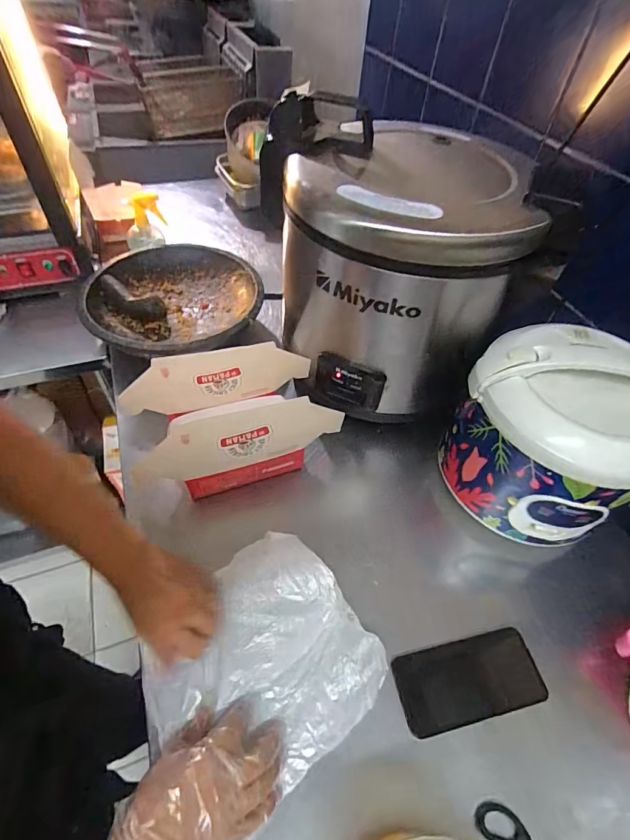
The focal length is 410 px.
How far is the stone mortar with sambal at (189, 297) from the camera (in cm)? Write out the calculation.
Opposite edges: (79, 312), (264, 288)
Actual size across the line of sight ≈ 38.3 cm
Size in pixels = √((264 - 79)² + (312 - 288)²) = 187 px
Distance from the camera = focal length · actual size / size in pixels = 410 · 38.3 / 187 = 84.0 cm
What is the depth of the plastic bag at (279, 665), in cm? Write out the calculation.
Opposite edges: (332, 571), (153, 759)
Actual size across the line of sight ≈ 29.8 cm
Size in pixels = √((332 - 153)² + (759 - 571)²) = 260 px
Distance from the camera = focal length · actual size / size in pixels = 410 · 29.8 / 260 = 47.0 cm
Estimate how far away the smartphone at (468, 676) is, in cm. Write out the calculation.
Opposite edges: (400, 703), (535, 662)
Actual size across the line of sight ≈ 16.6 cm
Size in pixels = √((535 - 400)² + (703 - 662)²) = 141 px
Distance from the camera = focal length · actual size / size in pixels = 410 · 16.6 / 141 = 48.3 cm
